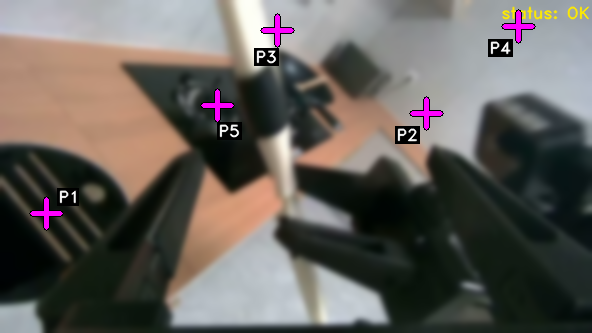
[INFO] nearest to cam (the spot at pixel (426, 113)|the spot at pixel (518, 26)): the spot at pixel (518, 26)
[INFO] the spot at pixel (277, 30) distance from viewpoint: 4 feet
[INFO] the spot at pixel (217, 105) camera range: 3 feet
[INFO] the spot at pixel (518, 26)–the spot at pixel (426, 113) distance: 2 feet
